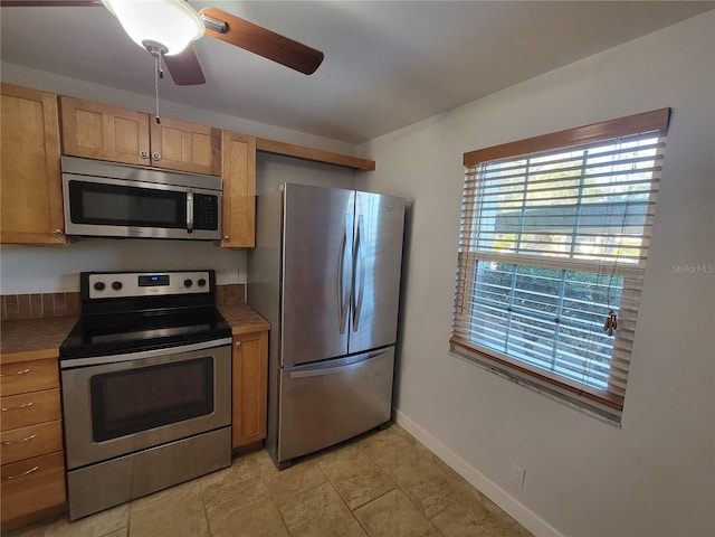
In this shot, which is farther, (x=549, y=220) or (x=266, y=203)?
(x=266, y=203)

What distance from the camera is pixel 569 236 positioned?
1502mm

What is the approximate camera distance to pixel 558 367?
61.6 inches

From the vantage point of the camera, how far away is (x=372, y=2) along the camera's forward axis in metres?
1.15

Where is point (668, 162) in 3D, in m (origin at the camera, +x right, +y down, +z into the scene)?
(1.19, -0.41, 1.20)

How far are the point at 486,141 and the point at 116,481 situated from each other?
277 cm

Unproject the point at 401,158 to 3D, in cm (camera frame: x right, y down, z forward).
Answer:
(35, -86, 245)

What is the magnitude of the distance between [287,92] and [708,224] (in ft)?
6.80

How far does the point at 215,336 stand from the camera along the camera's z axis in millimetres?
1825

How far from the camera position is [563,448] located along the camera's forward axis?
4.98 feet

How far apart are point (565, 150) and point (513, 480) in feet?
5.78

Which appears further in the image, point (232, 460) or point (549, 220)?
point (232, 460)

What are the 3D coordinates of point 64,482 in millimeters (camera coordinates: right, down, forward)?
(-1449, 1057, 1543)

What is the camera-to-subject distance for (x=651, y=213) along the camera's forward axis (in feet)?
4.09

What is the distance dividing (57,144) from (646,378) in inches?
115

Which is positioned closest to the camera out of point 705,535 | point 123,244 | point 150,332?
point 705,535

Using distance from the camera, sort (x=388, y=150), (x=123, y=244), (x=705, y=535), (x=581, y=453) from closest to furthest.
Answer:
(x=705, y=535), (x=581, y=453), (x=123, y=244), (x=388, y=150)

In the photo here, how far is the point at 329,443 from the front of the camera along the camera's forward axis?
7.02ft

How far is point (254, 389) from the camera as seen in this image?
2020 mm

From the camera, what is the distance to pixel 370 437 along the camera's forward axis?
237cm

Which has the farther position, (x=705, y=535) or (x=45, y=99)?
(x=45, y=99)

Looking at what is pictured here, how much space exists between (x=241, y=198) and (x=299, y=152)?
0.57m

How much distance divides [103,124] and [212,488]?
2.13 metres
